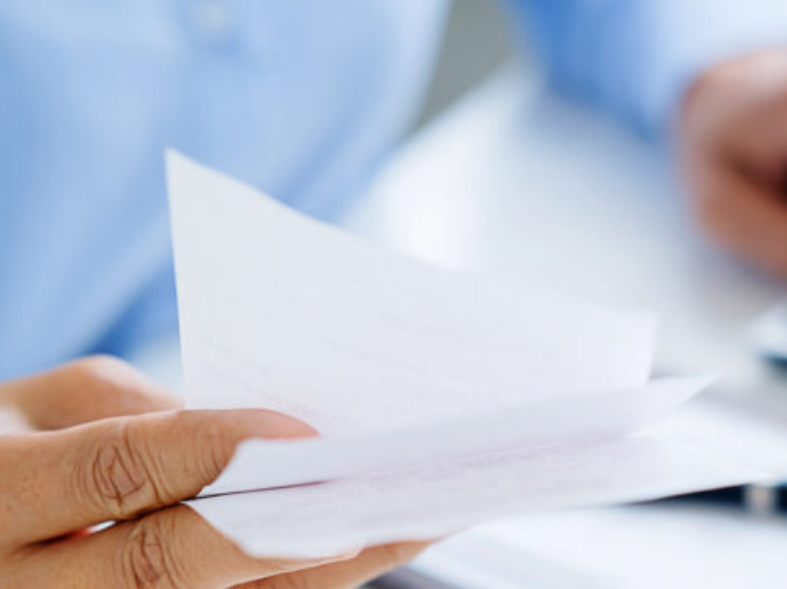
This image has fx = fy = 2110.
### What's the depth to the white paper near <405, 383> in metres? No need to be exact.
0.38 m

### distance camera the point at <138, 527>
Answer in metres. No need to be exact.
0.40 m

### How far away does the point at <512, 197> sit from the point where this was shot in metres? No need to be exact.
0.78 m

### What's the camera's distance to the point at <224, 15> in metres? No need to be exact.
0.63 m

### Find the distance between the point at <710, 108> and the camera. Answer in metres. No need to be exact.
0.73 m

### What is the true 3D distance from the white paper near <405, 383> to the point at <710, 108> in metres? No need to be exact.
0.38 m

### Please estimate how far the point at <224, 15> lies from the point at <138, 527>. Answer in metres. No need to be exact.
0.28 m

